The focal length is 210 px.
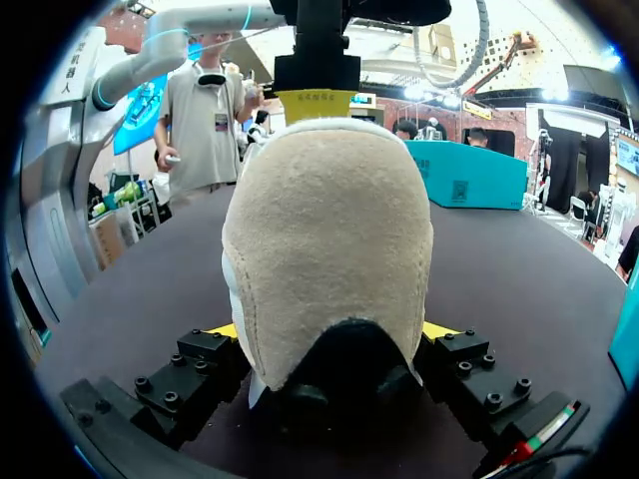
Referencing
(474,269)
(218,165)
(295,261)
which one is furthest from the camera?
(218,165)

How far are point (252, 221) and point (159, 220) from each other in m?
2.32

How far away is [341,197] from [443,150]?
0.42 m

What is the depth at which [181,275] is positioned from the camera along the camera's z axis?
19.5 cm

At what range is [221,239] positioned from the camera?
27.9cm

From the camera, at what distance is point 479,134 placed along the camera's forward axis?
1.38m

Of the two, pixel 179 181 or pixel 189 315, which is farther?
pixel 179 181

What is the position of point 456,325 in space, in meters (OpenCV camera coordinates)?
(0.092, 0.060, 0.130)

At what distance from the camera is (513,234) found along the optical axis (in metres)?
0.27

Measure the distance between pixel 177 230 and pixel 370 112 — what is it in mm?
7218

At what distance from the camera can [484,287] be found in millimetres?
164

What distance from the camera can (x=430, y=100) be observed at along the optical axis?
488.7 centimetres

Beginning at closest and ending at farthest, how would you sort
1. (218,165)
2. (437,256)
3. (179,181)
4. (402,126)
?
(437,256)
(179,181)
(218,165)
(402,126)

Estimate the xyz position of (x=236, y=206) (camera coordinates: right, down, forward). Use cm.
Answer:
(-3.1, -1.3, 6.1)

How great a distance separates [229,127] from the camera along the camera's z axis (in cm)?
80.9

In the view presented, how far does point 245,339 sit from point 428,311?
0.14 m

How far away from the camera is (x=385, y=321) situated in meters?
0.06

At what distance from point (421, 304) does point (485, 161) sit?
461 millimetres

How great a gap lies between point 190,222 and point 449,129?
6982 mm

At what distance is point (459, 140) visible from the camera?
195.85 inches

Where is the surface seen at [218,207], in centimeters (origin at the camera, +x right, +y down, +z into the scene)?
(-28.3, -9.4, 45.3)

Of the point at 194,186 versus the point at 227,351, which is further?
the point at 194,186

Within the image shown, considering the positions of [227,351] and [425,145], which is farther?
[425,145]
